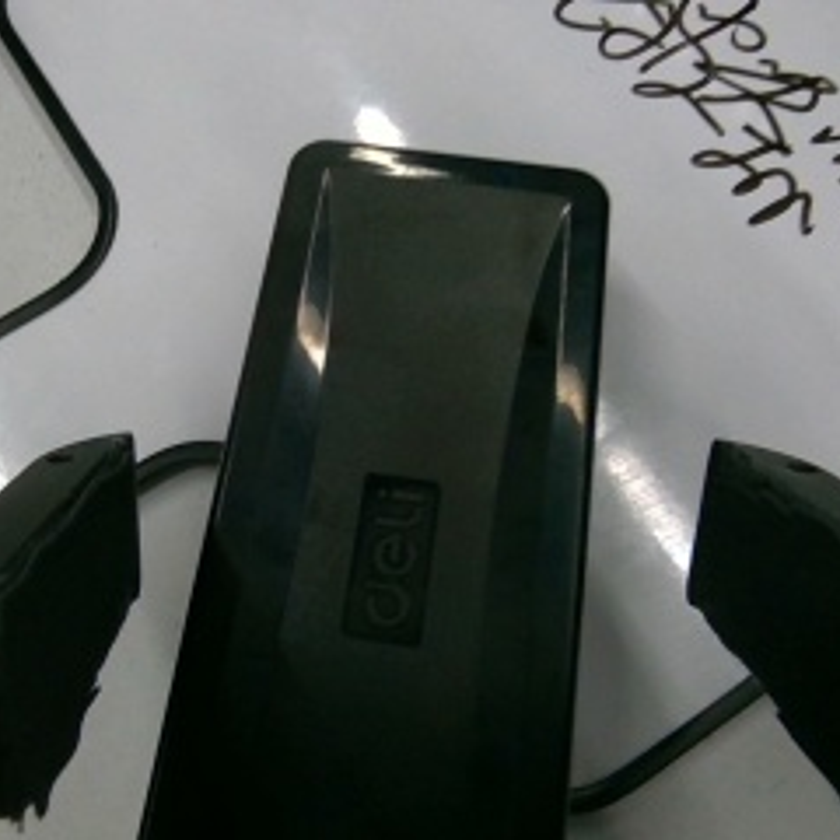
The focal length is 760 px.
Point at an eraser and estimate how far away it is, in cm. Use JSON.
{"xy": [404, 509], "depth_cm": 9.8}
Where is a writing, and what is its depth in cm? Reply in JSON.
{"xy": [789, 141], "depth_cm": 14.8}
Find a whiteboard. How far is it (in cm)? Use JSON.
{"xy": [208, 173], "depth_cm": 15.1}
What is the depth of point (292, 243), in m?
0.110
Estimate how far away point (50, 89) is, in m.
0.159
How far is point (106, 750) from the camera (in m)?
0.121
